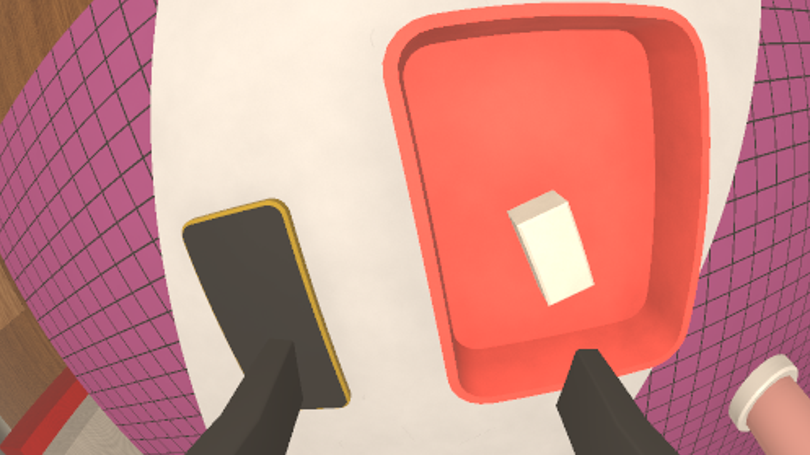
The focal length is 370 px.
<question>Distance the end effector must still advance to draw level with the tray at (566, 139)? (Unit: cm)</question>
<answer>About 10 centimetres, forward only.</answer>
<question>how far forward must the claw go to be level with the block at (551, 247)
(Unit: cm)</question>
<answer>I'd say 8 centimetres.</answer>
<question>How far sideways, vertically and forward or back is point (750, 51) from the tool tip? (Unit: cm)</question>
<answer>20 centimetres right, 14 centimetres up and 10 centimetres forward to get there.</answer>
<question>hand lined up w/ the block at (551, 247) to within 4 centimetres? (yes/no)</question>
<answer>No.</answer>
